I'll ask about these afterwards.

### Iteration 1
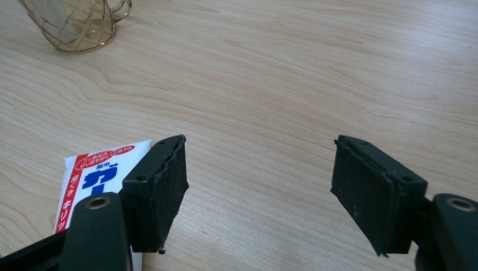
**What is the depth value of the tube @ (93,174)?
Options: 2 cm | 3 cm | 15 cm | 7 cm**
15 cm

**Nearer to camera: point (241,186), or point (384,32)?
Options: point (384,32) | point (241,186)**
point (241,186)


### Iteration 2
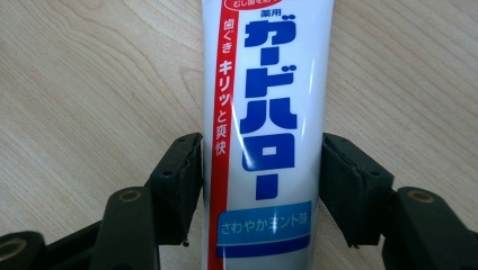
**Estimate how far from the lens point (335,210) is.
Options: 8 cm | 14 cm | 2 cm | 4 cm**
8 cm

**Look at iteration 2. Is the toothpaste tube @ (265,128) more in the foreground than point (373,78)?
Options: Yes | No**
Yes

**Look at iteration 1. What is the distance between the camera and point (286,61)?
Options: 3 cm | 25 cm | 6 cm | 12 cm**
25 cm

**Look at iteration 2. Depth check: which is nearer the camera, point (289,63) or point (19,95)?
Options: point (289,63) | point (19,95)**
point (289,63)

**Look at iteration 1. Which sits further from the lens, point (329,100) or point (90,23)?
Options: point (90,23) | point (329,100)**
point (90,23)

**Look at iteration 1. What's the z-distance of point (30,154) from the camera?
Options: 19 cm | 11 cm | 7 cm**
19 cm

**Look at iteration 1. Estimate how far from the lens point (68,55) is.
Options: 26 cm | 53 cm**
26 cm

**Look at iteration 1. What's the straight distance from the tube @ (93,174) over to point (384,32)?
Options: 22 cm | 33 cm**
33 cm

